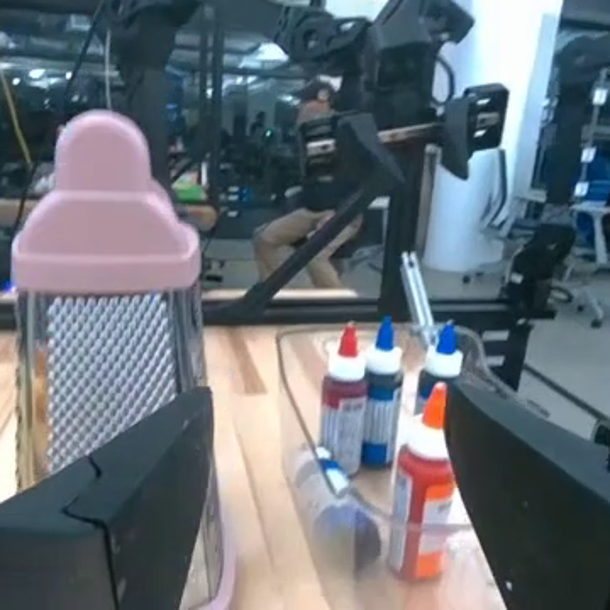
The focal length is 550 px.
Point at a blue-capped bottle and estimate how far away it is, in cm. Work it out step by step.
Position in the image: (382, 354)
Opposite edges: (379, 467), (387, 318)
Size in pixels = sqrt((387 - 379)**2 + (467 - 318)**2) = 149 px
Real size ~ 12.3 cm
Depth = focal length * real size / size in pixels = 550 * 12.3 / 149 = 45.4 cm
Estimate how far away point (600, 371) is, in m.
2.67
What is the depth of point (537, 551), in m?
0.07
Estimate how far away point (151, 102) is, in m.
0.69
